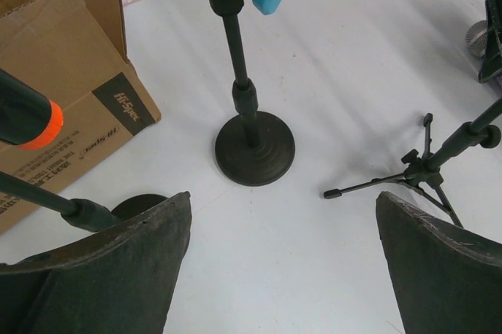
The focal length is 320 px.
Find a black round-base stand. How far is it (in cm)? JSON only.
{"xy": [255, 165], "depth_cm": 41.4}
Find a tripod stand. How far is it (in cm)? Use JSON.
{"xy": [476, 133], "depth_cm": 26.9}
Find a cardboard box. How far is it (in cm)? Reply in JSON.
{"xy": [50, 23], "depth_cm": 25.5}
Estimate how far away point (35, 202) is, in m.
0.213
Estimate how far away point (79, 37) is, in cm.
27.9
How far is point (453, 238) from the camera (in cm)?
8.9
